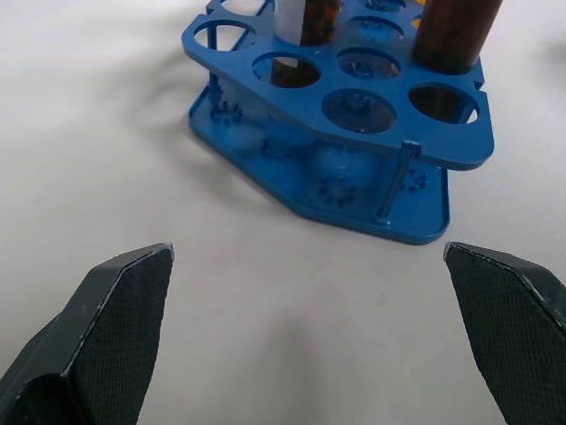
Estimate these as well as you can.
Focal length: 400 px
How far is the spot at (x=311, y=327) located from the spot at (x=359, y=272)? Answer in cm. Format: JSON
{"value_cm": 3.2}
How far is the spot at (x=532, y=312) located from the spot at (x=224, y=247)? Answer in cm. Format: JSON
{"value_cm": 11.2}
Need the farther of the spot at (x=313, y=26) and the spot at (x=311, y=327) from the camera. Format: JSON
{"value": "spot at (x=313, y=26)"}
From the camera, how far is the spot at (x=224, y=247)? Answer in cm. Format: JSON
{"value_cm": 15.8}
